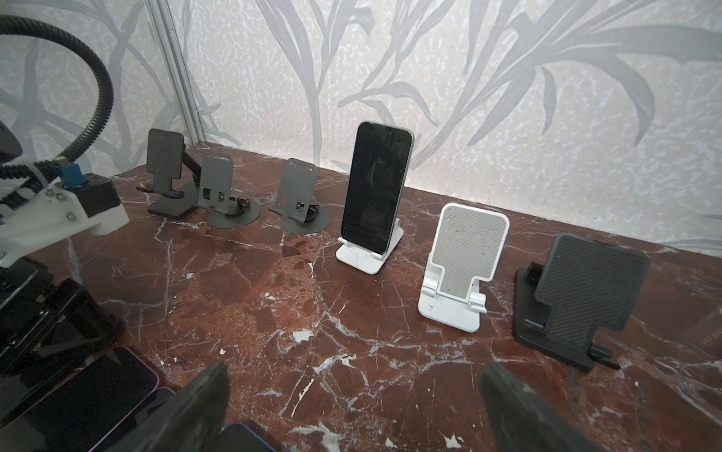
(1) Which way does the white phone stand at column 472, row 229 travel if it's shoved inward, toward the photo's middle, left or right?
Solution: Left
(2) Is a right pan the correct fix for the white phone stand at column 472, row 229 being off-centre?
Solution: Yes
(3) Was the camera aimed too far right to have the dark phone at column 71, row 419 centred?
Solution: Yes
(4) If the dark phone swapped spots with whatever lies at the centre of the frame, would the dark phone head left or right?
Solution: Right
